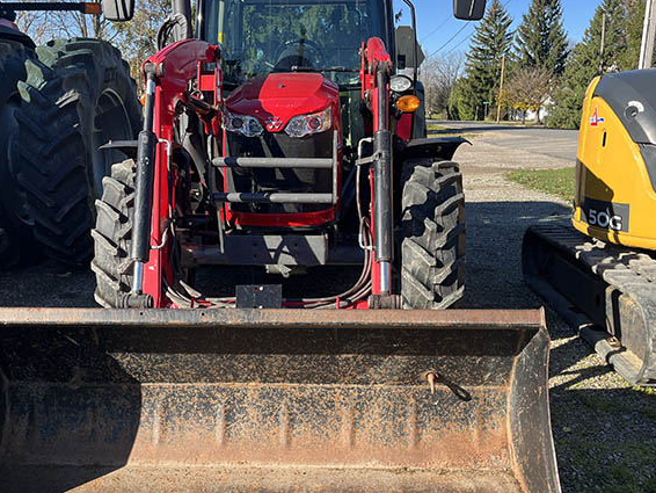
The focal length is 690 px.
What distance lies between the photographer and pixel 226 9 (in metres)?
5.00

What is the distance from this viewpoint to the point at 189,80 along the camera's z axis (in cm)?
390

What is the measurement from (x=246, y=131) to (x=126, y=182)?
0.74 m

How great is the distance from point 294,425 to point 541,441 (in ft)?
3.35

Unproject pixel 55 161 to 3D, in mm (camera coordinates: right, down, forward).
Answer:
(-2146, -664, 5419)

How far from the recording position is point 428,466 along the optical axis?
2.89m

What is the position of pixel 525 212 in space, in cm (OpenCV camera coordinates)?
(291, -49, 1025)

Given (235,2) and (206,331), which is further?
(235,2)

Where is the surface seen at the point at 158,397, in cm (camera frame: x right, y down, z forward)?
(-75, 67, 302)

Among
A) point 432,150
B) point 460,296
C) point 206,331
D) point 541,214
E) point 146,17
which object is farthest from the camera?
point 146,17

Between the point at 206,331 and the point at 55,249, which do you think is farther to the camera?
the point at 55,249

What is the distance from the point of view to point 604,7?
47.4 metres

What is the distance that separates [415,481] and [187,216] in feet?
6.86

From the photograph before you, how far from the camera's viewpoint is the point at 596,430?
3.51 metres

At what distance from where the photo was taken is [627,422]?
11.9 feet

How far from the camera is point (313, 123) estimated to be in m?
3.89

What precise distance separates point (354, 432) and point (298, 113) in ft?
5.95

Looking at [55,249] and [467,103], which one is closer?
[55,249]

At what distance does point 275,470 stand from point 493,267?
4.48m

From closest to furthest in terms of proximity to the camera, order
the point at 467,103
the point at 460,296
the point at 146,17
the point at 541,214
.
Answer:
the point at 460,296 → the point at 541,214 → the point at 146,17 → the point at 467,103

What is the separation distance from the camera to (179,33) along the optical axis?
425 cm

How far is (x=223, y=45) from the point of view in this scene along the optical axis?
4.97 meters

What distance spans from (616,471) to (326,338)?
57.9 inches
